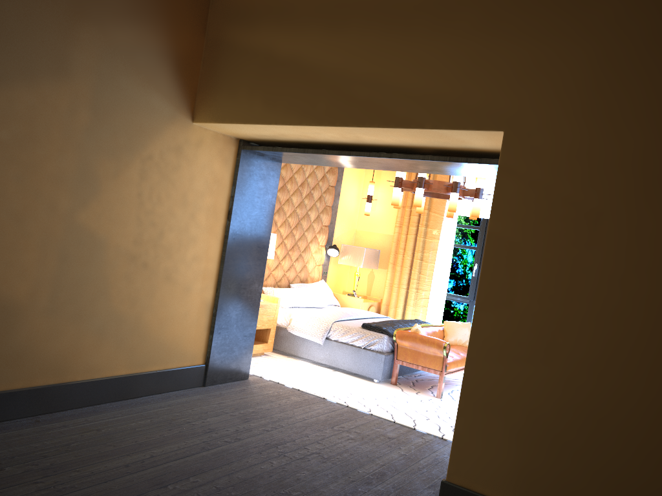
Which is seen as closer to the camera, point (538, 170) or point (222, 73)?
point (538, 170)

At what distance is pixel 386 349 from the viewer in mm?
6193

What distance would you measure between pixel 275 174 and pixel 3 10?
2.61 metres

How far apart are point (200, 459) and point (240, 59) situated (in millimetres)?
2849

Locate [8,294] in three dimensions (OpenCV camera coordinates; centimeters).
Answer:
(-199, 21, 352)

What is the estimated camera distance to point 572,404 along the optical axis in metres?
2.94

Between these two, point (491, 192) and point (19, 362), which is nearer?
point (19, 362)

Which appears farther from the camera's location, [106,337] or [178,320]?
[178,320]

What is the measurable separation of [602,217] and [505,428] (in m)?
1.22

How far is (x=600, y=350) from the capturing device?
2879 millimetres

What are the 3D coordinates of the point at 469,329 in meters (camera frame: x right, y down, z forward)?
(1.72, 0.87, 7.15)

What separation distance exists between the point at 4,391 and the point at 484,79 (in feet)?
11.4

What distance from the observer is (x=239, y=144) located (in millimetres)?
5001

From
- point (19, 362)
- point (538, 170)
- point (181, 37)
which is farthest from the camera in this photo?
point (181, 37)

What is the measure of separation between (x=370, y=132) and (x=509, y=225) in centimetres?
119

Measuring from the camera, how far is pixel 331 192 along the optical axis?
8318 mm

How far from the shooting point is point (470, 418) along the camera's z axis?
321 cm

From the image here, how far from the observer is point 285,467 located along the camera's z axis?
358 centimetres

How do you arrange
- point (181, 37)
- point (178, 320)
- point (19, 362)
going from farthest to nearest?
point (178, 320), point (181, 37), point (19, 362)

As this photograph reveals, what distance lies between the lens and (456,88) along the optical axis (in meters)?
3.37

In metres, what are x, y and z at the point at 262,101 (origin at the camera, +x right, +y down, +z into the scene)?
(-0.50, -1.16, 4.17)

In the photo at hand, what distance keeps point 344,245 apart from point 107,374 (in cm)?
482

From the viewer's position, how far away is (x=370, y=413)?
5.01m
